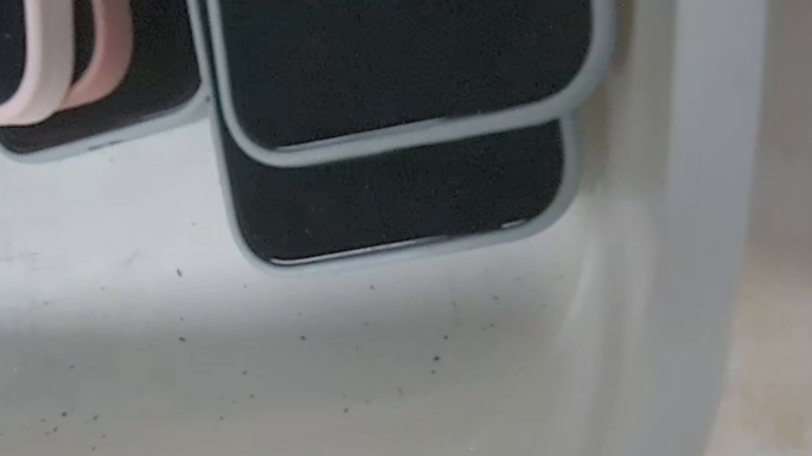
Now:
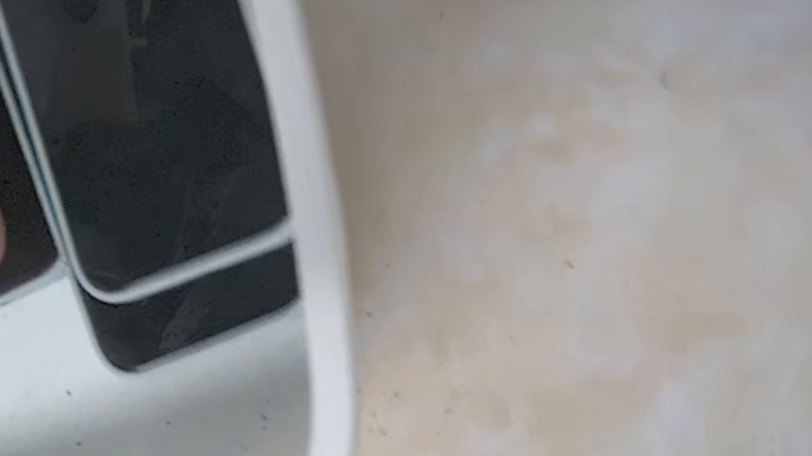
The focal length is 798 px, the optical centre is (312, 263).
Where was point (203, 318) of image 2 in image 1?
[388, 213]
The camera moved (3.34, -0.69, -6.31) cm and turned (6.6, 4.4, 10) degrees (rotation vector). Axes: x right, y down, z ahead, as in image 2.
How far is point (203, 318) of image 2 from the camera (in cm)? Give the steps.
Match in image 1: (388, 213)
Lens distortion: small
Corrected for the turn = (388, 213) rotated by (-6.6, -4.4, -10) degrees = (325, 298)
Disparity in x = 325 − 203 = 122 px
Pixels from centre = 325 − 312 = 13 px
Depth = (focal length × move right − pixels from centre × move ahead) ÷ disparity = (798 × 3.34 − 13 × (-6.31)) ÷ 122 = (2665.32 − (-82.03)) ÷ 122 = 2747.35 ÷ 122 = 22.5 cm
